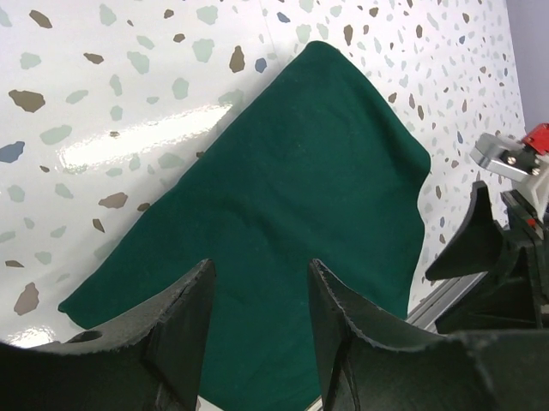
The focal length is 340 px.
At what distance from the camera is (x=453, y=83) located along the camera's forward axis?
51.0cm

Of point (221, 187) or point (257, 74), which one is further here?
point (257, 74)

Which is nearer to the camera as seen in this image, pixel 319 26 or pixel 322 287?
pixel 322 287

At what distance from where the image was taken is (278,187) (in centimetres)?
29.1

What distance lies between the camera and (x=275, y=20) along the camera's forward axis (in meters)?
0.336

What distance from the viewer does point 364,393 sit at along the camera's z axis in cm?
6.1

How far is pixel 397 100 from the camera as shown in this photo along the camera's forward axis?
1.439 ft

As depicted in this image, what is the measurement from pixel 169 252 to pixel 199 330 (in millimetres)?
142

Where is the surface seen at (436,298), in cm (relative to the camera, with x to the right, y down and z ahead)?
(23.1, 13.4, 49.1)

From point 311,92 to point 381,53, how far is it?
0.181m

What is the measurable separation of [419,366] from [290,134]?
262mm

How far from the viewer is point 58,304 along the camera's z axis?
24.2cm

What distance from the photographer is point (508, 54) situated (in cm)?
60.4

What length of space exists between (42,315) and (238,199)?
0.164 metres

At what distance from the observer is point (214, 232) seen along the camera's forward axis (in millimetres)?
262

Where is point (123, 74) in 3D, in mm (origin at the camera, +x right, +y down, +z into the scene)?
(-124, -106, 262)

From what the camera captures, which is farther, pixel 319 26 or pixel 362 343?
pixel 319 26
